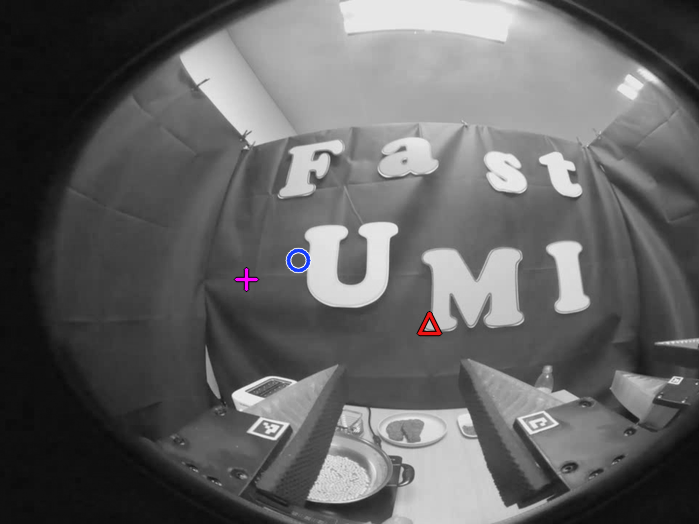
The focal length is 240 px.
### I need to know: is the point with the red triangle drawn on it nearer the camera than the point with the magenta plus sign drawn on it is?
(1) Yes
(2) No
(1)

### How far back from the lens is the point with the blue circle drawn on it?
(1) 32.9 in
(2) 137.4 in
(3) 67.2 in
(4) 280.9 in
(1)

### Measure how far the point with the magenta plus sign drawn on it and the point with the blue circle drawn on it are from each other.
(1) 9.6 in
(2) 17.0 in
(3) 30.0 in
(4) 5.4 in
(1)

